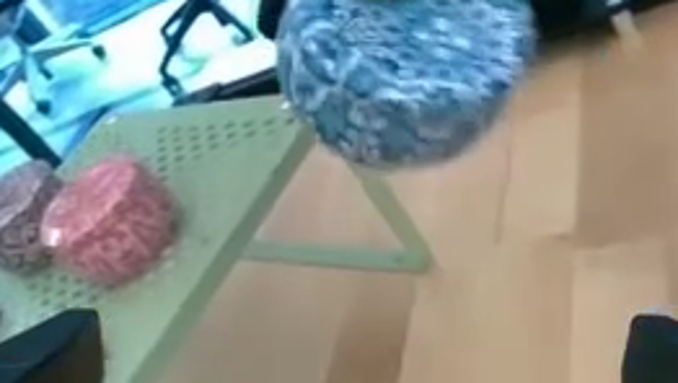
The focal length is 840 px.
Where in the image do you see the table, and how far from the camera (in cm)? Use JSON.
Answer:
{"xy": [192, 153], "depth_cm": 47.1}

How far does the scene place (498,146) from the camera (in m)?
0.565

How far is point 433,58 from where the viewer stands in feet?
0.652

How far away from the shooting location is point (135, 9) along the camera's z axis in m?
3.969

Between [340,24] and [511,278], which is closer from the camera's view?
[340,24]

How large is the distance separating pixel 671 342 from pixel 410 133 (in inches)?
4.21

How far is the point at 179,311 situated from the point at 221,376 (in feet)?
0.611

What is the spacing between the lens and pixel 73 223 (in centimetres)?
39.1

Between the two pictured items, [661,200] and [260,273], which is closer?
[661,200]

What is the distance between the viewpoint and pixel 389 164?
0.207 m

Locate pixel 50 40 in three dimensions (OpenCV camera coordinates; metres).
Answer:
(-1.456, -0.762, 4.131)

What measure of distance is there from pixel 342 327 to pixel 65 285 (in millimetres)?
170

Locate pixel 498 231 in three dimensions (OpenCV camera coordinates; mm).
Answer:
(94, 24, 508)

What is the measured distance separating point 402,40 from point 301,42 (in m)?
0.024

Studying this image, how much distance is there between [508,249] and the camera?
493 mm

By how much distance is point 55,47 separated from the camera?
414.2 cm

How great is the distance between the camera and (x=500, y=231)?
507mm

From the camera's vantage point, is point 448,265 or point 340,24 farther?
point 448,265
